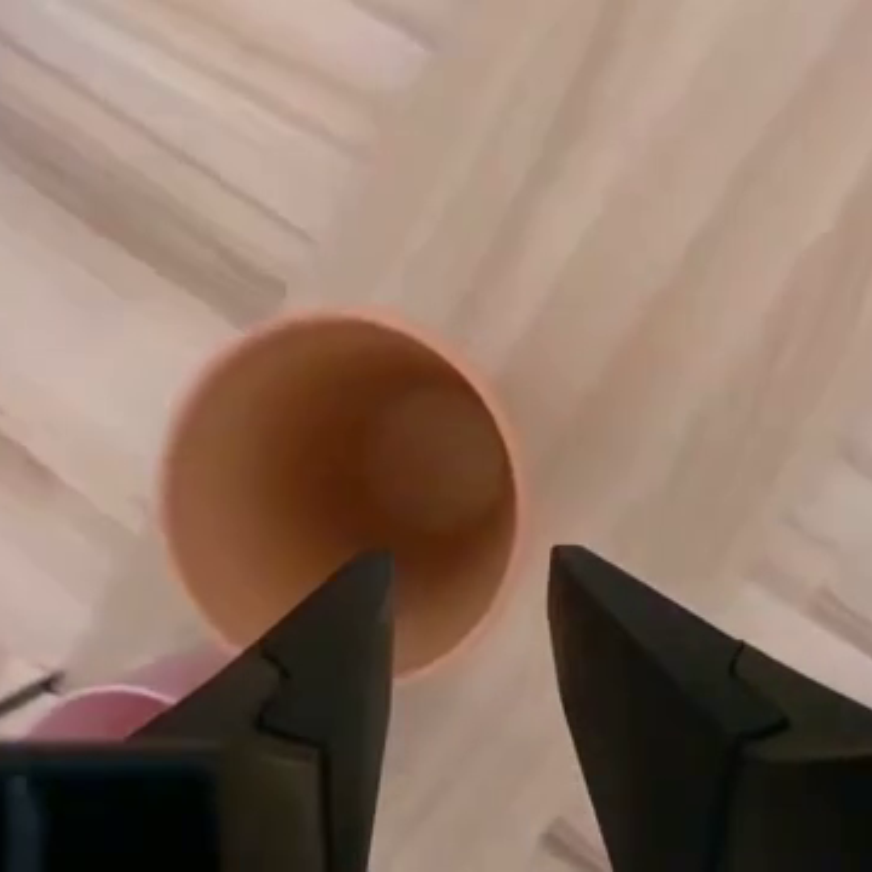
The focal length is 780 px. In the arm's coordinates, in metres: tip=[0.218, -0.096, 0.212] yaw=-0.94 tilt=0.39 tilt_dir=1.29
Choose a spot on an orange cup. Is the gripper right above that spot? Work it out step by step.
Orange cup: pixel (391, 473)
Spot straight below the gripper: (560, 467)
Error right in the image ≈ -0.062 m
Error up in the image ≈ -0.003 m
Image right, in the arm's axes = (cos(yaw), sin(yaw)) = (cos(-0.94), sin(-0.94)) = (0.590, -0.808)
Image up, in the arm's axes = (-sin(yaw), cos(yaw)) = (0.808, 0.590)
Move = error right * image right + error up * image up = -0.062 * (0.590, -0.808) + (-0.003) * (0.808, 0.590) = (-0.039, 0.048) m
Goal = tip + move = (0.218, -0.096) + (-0.039, 0.048) = (0.179, -0.048) m
Length of the move = sqrt((-0.039)^2 + 0.048^2) = 0.062 m
Lined up (within 0.02 m)? 0.062 >= 0.02, so no
